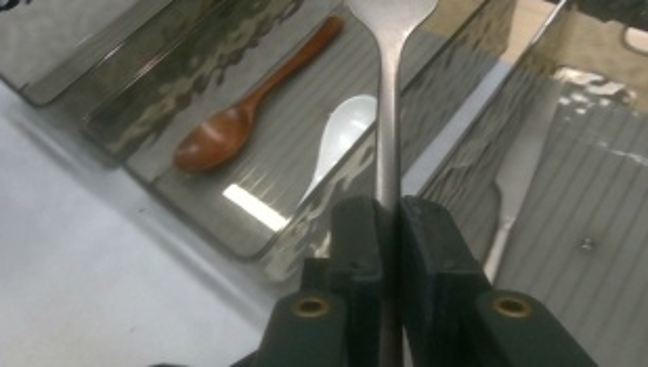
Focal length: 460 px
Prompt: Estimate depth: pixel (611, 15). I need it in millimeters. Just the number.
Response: 276

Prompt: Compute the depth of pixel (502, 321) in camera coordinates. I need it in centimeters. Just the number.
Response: 6.3

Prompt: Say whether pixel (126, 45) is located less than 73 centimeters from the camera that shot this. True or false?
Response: True.

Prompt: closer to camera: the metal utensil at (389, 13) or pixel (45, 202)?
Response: metal utensil at (389, 13)

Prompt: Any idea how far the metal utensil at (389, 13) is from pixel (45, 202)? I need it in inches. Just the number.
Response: 12.7

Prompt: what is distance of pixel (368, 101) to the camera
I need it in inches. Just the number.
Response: 12.1

